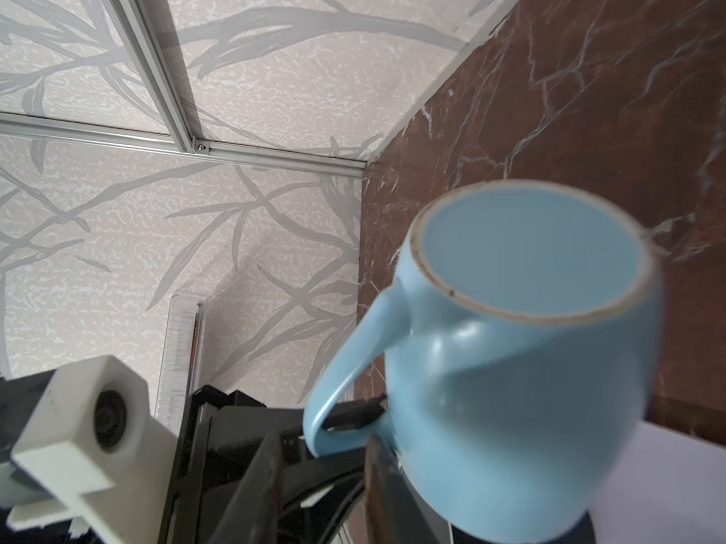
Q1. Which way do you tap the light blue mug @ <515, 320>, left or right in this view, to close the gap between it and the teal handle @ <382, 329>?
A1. Left.

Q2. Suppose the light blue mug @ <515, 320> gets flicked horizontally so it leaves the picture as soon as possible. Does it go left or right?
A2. Right.

